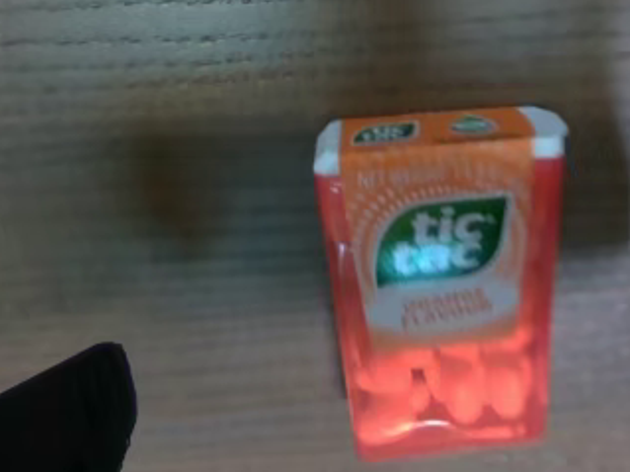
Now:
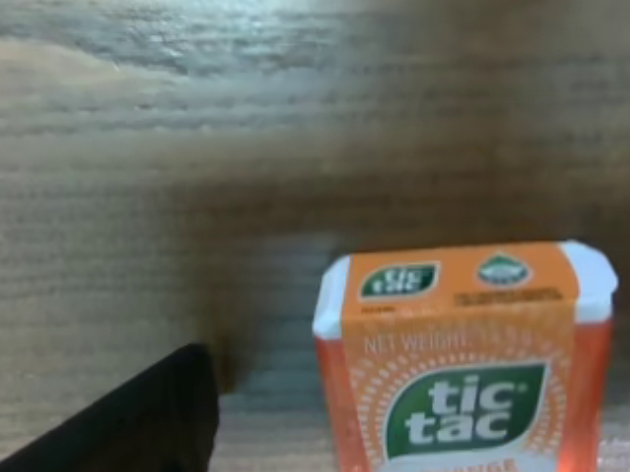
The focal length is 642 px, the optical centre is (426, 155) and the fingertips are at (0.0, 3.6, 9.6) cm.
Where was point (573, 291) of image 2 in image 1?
[530, 132]
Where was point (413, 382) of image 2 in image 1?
[399, 214]
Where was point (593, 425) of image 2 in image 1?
[550, 261]
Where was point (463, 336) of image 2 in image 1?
[440, 171]
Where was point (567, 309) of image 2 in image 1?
[526, 145]
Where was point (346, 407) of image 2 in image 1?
[341, 239]
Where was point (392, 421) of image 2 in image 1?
[380, 251]
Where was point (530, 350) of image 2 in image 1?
[496, 184]
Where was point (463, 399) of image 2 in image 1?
[440, 230]
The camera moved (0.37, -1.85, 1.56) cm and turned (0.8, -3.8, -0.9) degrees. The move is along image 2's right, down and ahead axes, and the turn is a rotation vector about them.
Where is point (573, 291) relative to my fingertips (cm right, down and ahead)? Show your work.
Same point in image 1: (530, 132)
Lens distortion: small
Corrected for the turn = (530, 132) rotated by (-0.8, 3.8, 0.9) degrees = (574, 143)
Disparity in y = 143 - 291 = -148 px
Pixels from centre = 143 - 155 = -12 px
Depth = (focal length · move down - pixels from centre · move ahead) / disparity = (642 · (-1.85) - (-12) · 1.56) / (-148) = (-1187.7 - (-18.72)) / (-148) = -1168.98 / (-148) = 7.9 cm
Right of the camera = (x - centre x) · depth / focal length = (573 - 426) · 7.9 / 642 = 1.8 cm
Down from the camera = (y - centre y) · depth / focal length = (291 - 155) · 7.9 / 642 = 1.7 cm
Offset = (right, down, depth) - fingertips = (1.8, 1.7, 7.9) - (0.0, 3.6, 9.6) = (1.8, -1.9, -1.7) cm
If I closed now, would that point be between the fingertips? no
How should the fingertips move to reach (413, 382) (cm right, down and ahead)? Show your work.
Same point in image 1: (399, 214)
Lens distortion: small
Corrected for the turn = (399, 214) rotated by (-0.8, 3.8, 0.9) degrees = (441, 223)
Disparity in y = 223 - 382 = -159 px
Pixels from centre = 223 - 155 = 68 px
Depth = (focal length · move down - pixels from centre · move ahead) / disparity = (642 · (-1.85) - 68 · 1.56) / (-159) = (-1187.7 - 106.08) / (-159) = -1293.78 / (-159) = 8.1 cm
Right of the camera = (x - centre x) · depth / focal length = (413 - 426) · 8.1 / 642 = -0.2 cm
Down from the camera = (y - centre y) · depth / focal length = (382 - 155) · 8.1 / 642 = 2.9 cm
Offset = (right, down, depth) - fingertips = (-0.2, 2.9, 8.1) - (0.0, 3.6, 9.6) = (-0.2, -0.7, -1.5) cm
If I closed now, would that point be between the fingertips? maybe
